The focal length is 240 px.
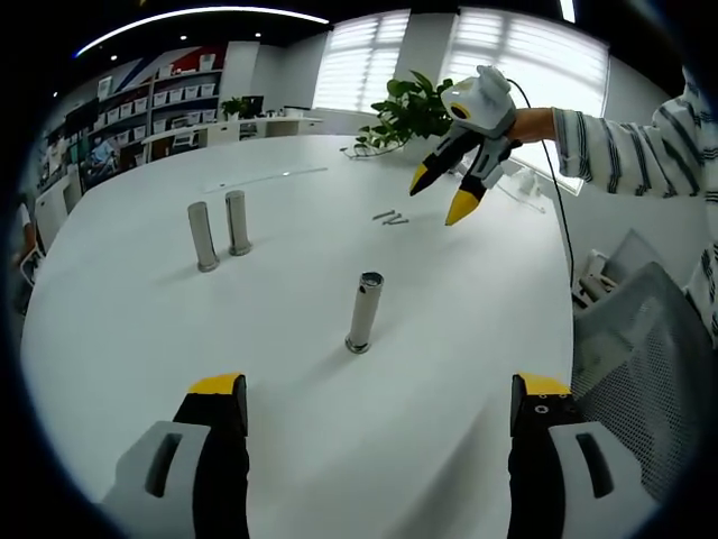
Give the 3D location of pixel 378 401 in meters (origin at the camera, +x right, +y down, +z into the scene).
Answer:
(0.003, 0.082, 0.137)

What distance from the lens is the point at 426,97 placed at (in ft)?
2.15

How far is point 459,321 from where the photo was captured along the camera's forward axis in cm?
20.9

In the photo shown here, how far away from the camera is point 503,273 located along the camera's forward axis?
0.974 feet

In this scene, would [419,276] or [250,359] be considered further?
[419,276]

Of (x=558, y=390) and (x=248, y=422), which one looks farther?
(x=248, y=422)

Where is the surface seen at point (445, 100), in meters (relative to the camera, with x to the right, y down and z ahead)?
(0.083, -0.200, 0.211)

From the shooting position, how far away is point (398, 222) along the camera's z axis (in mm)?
349

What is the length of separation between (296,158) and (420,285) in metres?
0.53

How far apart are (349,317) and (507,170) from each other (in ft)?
7.83

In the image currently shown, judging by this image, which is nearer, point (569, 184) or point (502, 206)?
point (502, 206)

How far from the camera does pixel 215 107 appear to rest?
3060 millimetres

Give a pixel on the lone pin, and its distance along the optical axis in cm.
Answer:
(364, 311), 14.2 cm

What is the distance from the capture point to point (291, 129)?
8.929 ft

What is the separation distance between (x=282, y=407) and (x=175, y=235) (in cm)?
26.0

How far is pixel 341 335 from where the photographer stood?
0.17 m

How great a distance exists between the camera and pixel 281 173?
0.45 m

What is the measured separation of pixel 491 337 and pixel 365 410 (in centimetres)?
13.7
